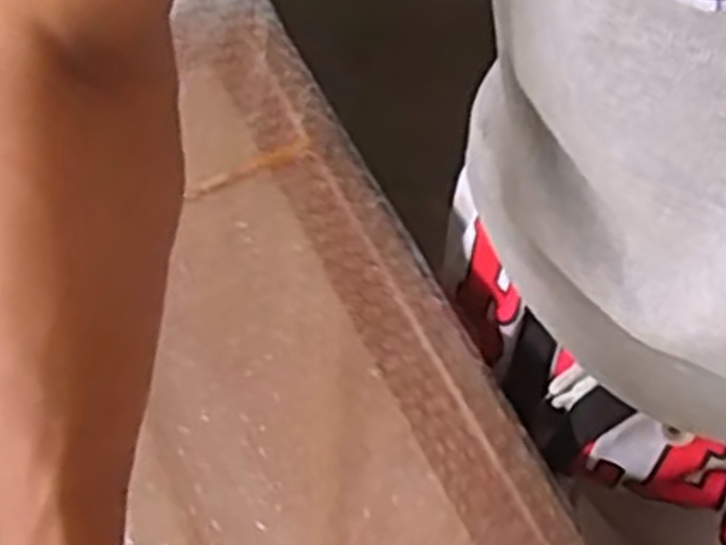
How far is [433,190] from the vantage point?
886 millimetres

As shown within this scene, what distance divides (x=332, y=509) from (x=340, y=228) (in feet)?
0.569

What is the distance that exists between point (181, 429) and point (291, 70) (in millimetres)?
258

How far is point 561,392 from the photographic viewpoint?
50.1 cm

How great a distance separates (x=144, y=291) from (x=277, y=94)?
286 millimetres

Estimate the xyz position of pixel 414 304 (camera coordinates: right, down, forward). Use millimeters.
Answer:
(29, 20, 540)

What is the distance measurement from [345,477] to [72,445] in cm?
17.3

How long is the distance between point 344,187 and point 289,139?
0.163 ft

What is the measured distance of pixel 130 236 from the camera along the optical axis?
0.362m

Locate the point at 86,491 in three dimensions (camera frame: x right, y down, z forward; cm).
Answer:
(-9.9, 8.0, 34.8)

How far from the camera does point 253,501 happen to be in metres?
0.474

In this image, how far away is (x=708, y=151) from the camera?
0.907 feet

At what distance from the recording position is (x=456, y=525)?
461 millimetres

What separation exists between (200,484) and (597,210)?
0.762ft

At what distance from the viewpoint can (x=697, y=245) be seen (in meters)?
0.322

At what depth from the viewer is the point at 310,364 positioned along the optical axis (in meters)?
0.518

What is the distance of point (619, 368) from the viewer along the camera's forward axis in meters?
0.462

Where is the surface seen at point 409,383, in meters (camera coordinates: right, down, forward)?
(0.025, 0.060, 0.510)
